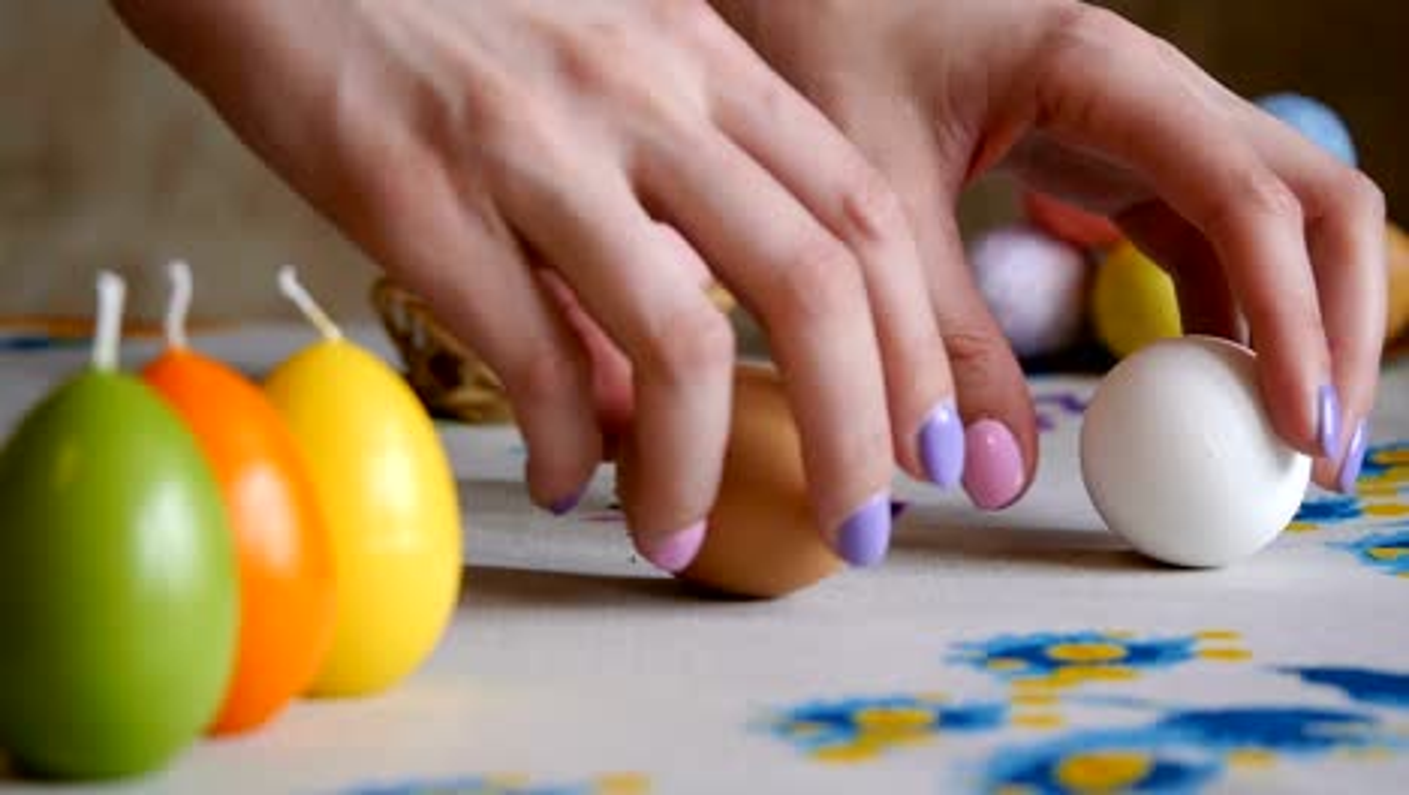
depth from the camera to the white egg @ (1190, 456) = 70 cm.
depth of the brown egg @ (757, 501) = 66 cm.
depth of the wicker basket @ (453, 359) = 95 cm.
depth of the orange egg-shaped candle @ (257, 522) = 56 cm.
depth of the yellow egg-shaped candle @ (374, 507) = 59 cm.
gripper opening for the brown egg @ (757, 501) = 4 cm.
